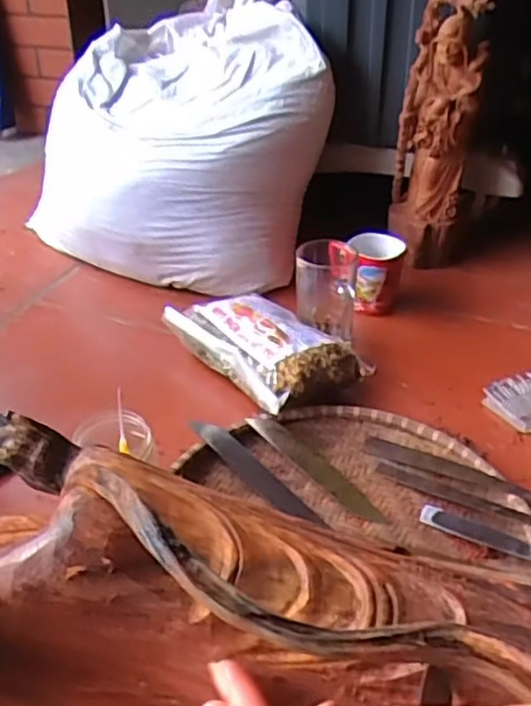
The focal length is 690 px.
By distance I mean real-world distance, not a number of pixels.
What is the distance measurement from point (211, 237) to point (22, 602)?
75.5 cm

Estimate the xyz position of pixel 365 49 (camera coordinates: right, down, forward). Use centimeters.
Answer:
(16.0, -48.7, 111.8)

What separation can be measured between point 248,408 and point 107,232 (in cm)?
37.9

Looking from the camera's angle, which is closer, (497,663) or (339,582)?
(497,663)

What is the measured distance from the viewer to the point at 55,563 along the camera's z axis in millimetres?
257

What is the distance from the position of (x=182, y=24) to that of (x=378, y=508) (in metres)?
0.96

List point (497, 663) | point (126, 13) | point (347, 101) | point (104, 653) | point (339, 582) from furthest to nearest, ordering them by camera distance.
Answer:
point (126, 13)
point (347, 101)
point (339, 582)
point (104, 653)
point (497, 663)

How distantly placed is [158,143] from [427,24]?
0.40 meters

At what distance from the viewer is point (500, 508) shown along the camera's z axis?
0.64m

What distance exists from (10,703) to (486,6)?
35.90 inches

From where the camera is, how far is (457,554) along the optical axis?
2.028 feet

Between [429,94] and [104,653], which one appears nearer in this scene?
[104,653]

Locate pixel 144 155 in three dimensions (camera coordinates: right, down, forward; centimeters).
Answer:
(-17.7, -28.8, 100.4)

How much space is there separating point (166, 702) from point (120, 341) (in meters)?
0.73

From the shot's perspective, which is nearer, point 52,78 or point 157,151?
point 157,151

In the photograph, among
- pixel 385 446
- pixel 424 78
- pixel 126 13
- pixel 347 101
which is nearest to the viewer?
pixel 385 446

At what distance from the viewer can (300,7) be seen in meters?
1.09

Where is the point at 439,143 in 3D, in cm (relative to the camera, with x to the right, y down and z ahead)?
(23.9, -28.8, 96.3)

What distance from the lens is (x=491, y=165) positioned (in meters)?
1.03

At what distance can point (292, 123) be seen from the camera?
3.165 ft

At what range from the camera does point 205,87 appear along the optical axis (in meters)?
1.03

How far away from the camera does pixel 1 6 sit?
161.0 cm

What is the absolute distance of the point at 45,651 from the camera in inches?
9.78
